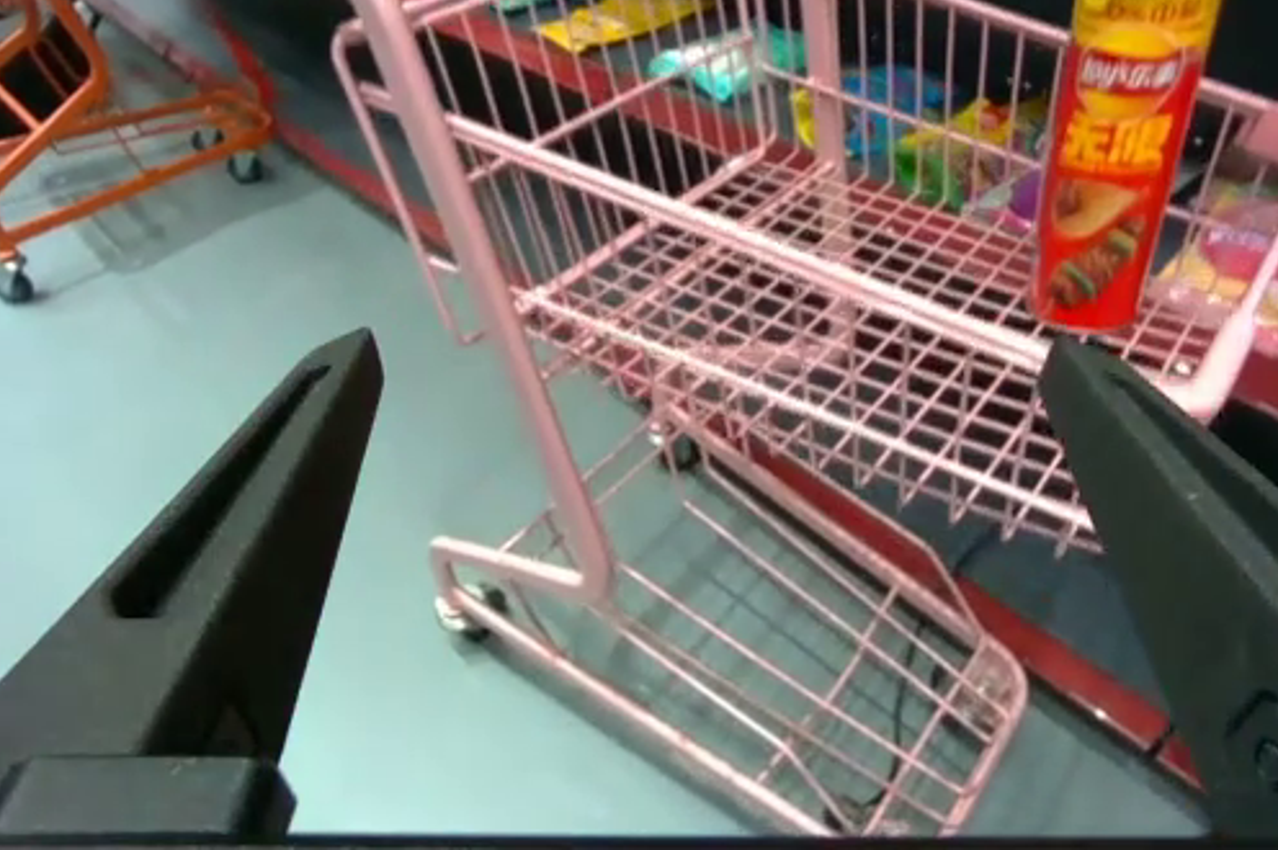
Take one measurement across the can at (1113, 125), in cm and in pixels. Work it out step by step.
True span ≈ 6.6 cm
Edges: (1054, 109), (1181, 145)
Apparent span = sqrt((1181 - 1054)^2 + (145 - 109)^2) = 132 px
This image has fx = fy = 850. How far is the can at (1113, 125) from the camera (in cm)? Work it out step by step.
Distance = focal length * true span / apparent span = 850 * 6.6 / 132 = 42.5 cm
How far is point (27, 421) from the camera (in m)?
1.42
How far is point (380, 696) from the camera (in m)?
1.01
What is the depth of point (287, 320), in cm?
154.7
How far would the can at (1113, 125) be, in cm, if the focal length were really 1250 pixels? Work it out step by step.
Distance = focal length * true span / apparent span = 1250 * 6.6 / 132 = 62.5 cm
